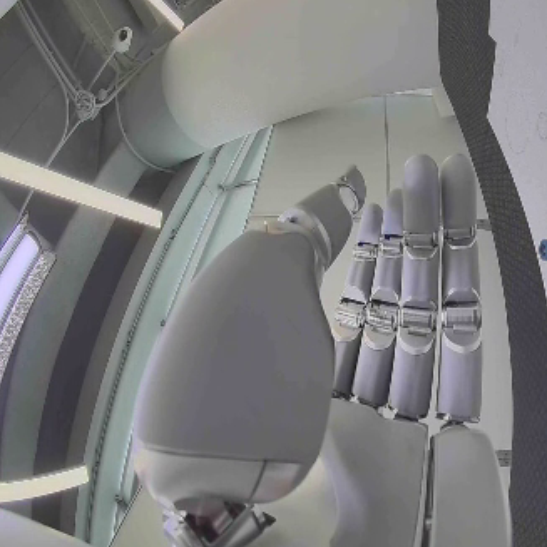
<question>Depth reading at the spot at pixel (255, 122)?
1: 298.9 cm
2: 75.5 cm
3: 188.9 cm
4: 119.5 cm</question>
<answer>4</answer>
<question>Depth reading at the spot at pixel (271, 32)?
1: 159.4 cm
2: 81.3 cm</question>
<answer>2</answer>
<question>Depth reading at the spot at pixel (184, 226)?
1: 154.0 cm
2: 231.2 cm</question>
<answer>1</answer>
<question>Depth reading at the spot at pixel (151, 99)?
1: 431.0 cm
2: 787.7 cm
3: 235.8 cm
4: 129.0 cm</question>
<answer>4</answer>
<question>Depth reading at the spot at pixel (367, 169)?
1: 103.1 cm
2: 172.3 cm
3: 287.7 cm
4: 480.5 cm</question>
<answer>1</answer>
<question>Depth reading at the spot at pixel (255, 42)?
1: 50.5 cm
2: 86.9 cm</question>
<answer>2</answer>
<question>What's the distance to the spot at pixel (213, 168) from the camera position?
1: 639.0 cm
2: 333.6 cm
3: 174.2 cm</question>
<answer>3</answer>
